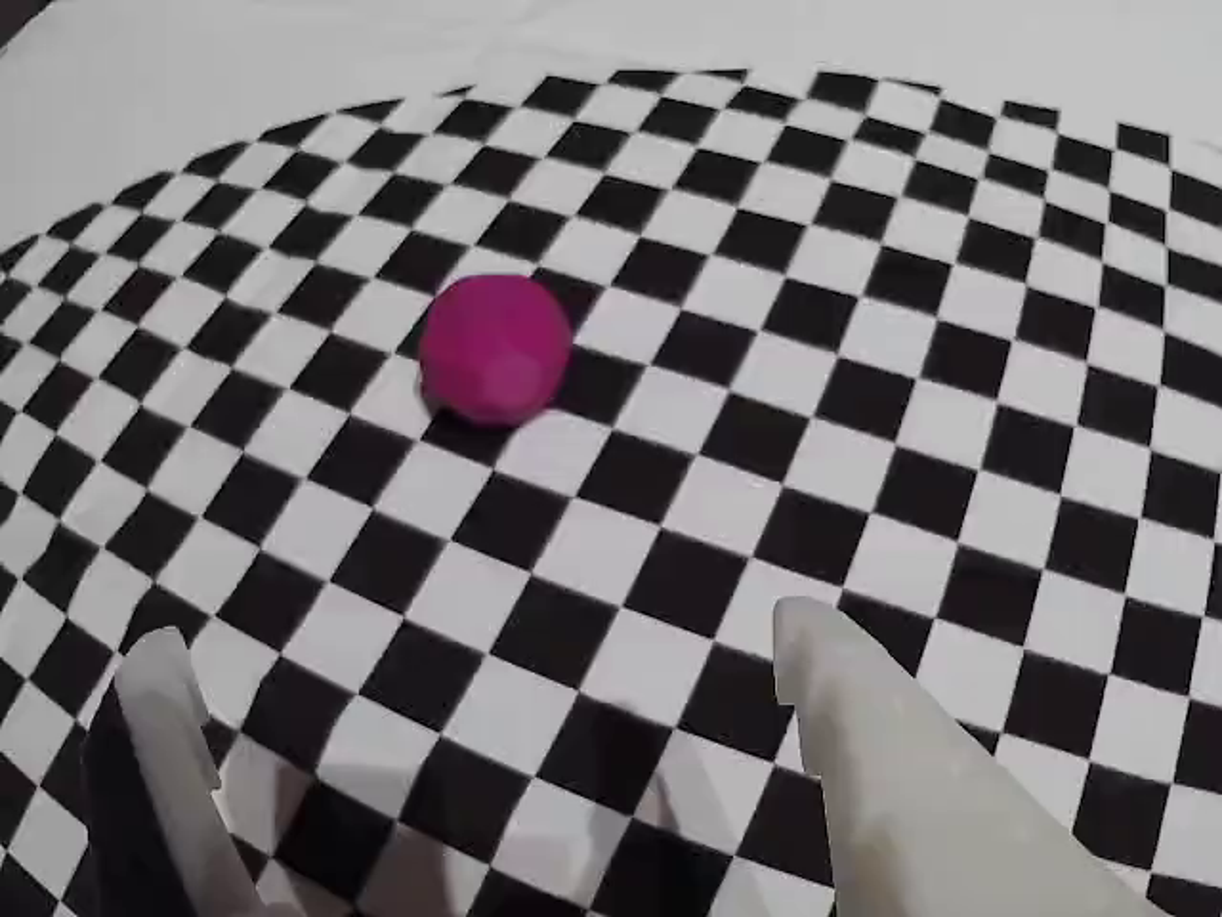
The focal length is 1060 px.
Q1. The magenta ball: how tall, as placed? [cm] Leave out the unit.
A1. 2.9

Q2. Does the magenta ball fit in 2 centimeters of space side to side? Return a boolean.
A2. False

